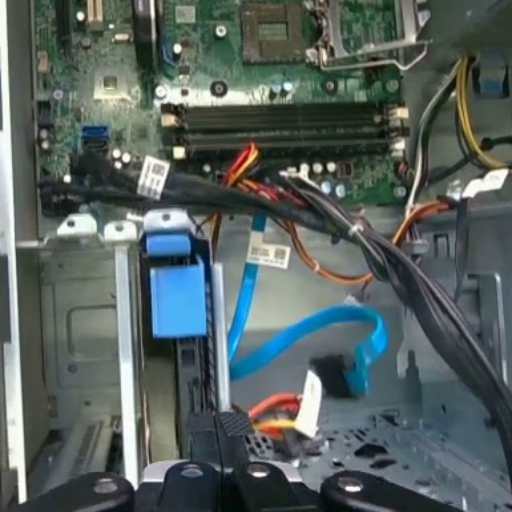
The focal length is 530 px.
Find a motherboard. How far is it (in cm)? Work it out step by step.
Pixel: (201, 31)
Edge pixels: (36, 57), (394, 57)
Apparent size = 394 − 36 = 358 px
True size ≈ 23.6 cm
Distance from the camera = focal length × true size ÷ apparent size = 530 × 23.6 ÷ 358 = 34.9 cm
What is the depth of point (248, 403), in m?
0.361
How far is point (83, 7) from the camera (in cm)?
34.1
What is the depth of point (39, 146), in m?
0.338
